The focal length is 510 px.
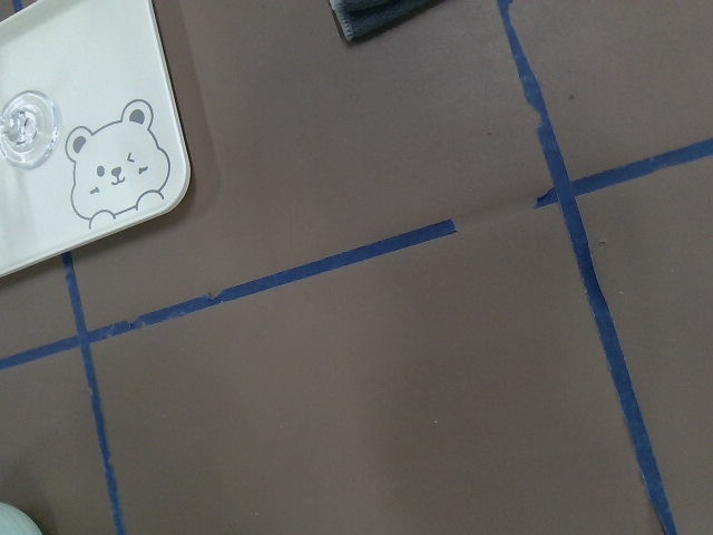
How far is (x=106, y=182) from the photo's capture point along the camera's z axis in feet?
1.434

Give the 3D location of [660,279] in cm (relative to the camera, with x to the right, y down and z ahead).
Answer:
(18.3, 0.8, 31.2)

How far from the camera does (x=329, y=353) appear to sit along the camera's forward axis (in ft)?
1.226

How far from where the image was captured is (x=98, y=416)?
432mm

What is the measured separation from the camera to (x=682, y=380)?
307mm

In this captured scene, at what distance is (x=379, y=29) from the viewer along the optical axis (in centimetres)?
37.2

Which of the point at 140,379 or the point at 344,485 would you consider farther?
the point at 140,379

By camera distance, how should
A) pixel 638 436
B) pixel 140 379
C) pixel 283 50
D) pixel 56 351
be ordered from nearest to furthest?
pixel 638 436
pixel 283 50
pixel 140 379
pixel 56 351

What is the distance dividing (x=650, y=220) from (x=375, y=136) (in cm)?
18.6

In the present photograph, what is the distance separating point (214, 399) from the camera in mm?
400

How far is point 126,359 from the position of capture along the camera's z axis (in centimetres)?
42.6

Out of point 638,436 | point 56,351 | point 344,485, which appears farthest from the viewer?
point 56,351

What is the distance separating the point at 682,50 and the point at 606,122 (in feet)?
0.195

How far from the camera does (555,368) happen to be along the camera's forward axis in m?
0.328

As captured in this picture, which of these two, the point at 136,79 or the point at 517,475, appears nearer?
the point at 517,475

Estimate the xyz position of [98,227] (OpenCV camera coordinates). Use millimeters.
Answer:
(-220, -32, 437)

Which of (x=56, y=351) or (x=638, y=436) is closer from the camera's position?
(x=638, y=436)

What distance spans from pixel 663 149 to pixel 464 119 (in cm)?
12.4

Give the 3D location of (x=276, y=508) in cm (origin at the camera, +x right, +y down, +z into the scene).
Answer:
(-6.0, 18.0, 38.1)

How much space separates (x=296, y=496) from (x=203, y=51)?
35.4cm

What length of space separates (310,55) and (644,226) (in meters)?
0.261

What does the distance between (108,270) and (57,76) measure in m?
0.185

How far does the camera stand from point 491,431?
33.8 cm
